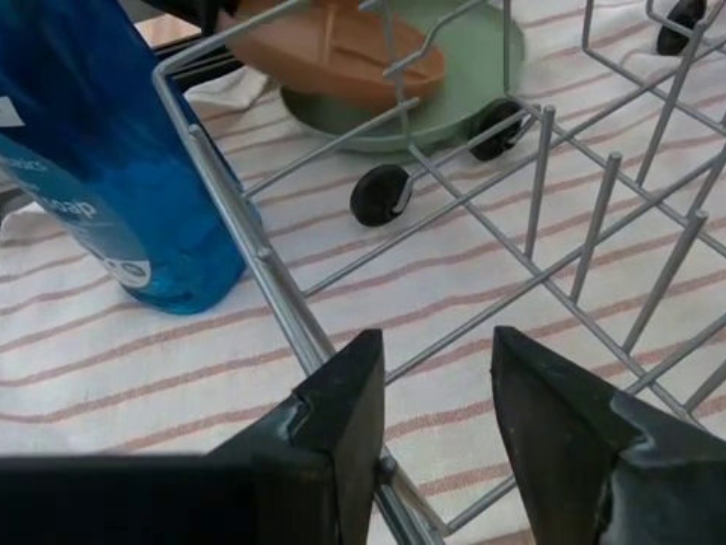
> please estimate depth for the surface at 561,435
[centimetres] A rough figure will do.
7 centimetres.
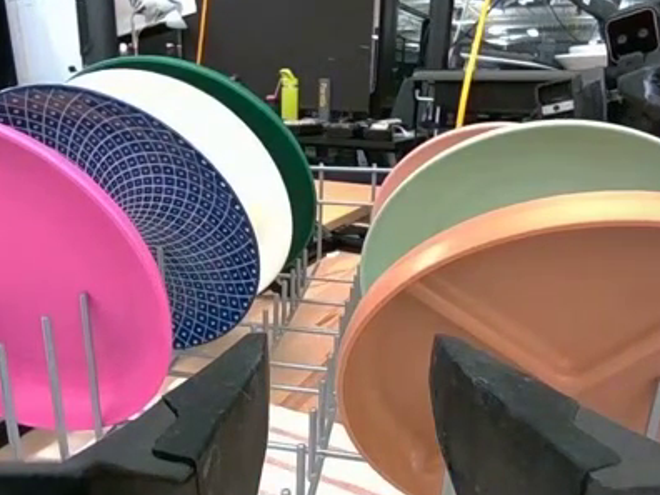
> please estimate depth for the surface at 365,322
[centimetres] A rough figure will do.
19 centimetres.
